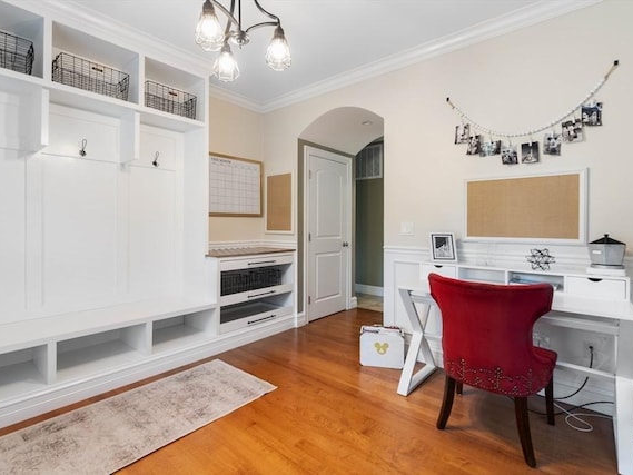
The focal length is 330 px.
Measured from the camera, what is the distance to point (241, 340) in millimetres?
3226

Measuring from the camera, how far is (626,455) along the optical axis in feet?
5.23

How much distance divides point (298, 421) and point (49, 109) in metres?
2.85

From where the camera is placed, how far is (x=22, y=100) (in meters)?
2.30

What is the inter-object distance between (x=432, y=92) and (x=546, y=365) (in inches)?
87.5

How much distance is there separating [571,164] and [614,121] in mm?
316

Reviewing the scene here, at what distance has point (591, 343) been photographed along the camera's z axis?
2194 mm

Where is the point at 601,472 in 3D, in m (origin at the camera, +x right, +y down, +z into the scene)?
(1.35, 1.12, 1.60)

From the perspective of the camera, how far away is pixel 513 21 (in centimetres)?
243

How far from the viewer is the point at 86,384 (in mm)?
2192

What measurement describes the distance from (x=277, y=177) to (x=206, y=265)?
1471 millimetres

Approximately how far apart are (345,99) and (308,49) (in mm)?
696

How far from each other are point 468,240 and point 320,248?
191 centimetres

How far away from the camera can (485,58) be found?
259cm

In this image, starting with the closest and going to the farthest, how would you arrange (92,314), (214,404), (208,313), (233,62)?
(233,62) < (214,404) < (92,314) < (208,313)

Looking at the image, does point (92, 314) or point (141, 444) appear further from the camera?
point (92, 314)

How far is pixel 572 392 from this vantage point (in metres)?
2.25

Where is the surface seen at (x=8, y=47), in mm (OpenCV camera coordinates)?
(-2163, -1335, 2265)

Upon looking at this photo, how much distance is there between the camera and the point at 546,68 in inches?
92.0

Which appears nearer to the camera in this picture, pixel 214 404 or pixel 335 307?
pixel 214 404

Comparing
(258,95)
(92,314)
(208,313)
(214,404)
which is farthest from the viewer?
(258,95)

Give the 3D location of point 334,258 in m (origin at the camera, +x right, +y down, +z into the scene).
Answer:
(0.23, 0.28, 4.38)

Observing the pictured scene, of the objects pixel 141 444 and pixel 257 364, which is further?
pixel 257 364
